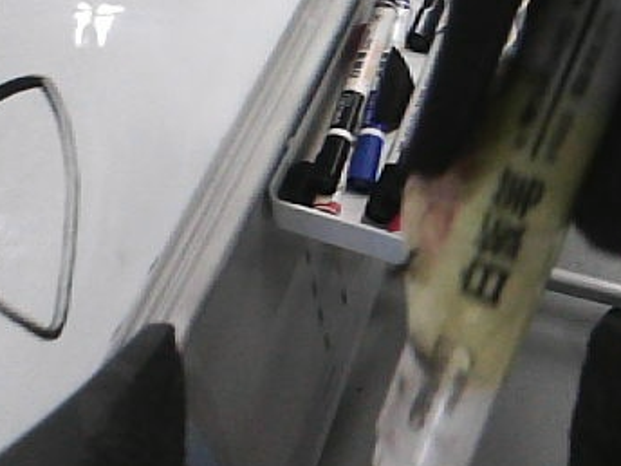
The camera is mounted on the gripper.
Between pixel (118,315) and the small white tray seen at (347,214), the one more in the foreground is pixel (118,315).
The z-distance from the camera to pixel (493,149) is 0.115m.
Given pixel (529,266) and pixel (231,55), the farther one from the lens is pixel (231,55).
